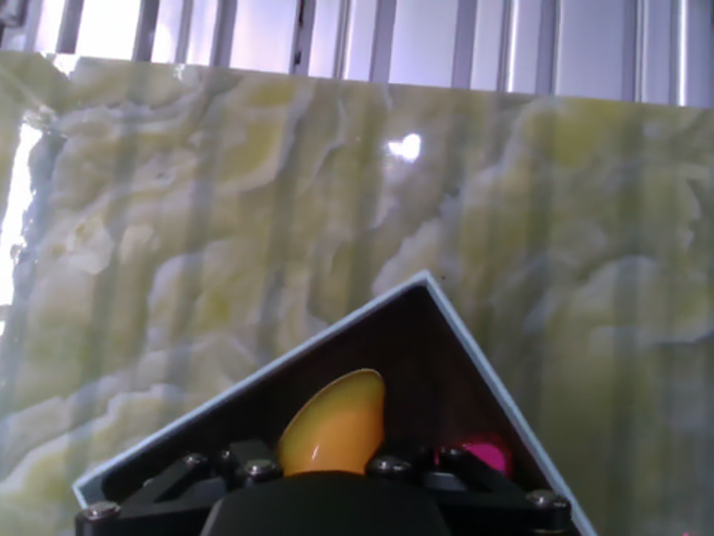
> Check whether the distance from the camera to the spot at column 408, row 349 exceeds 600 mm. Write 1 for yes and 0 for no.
0
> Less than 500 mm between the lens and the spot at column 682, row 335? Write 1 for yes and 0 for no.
1
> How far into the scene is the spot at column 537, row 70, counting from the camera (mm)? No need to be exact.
322 mm
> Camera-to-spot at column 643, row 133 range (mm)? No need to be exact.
314 mm
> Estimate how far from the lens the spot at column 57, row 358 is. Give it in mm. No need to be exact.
306 mm
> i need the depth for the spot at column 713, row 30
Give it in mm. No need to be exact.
323 mm
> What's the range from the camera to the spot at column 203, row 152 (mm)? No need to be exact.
319 mm
